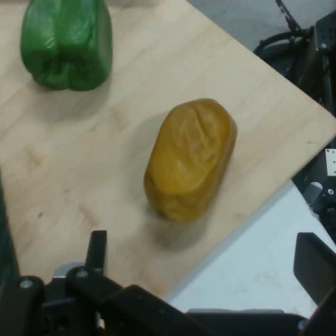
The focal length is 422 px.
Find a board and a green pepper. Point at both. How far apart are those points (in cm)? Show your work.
Board: at (80, 161), depth ≈ 34.3 cm
Green pepper: at (66, 44), depth ≈ 31.7 cm
Gap across the image ≈ 8.7 cm
Depth gap = 34.3 − 31.7 = 2.6 cm
Distance = √(gap across the image² + depth gap²) = √(8.7² + 2.6²) = 9.1 cm
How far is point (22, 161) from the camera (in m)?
0.349
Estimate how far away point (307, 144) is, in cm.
32.5
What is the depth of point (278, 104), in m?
0.340
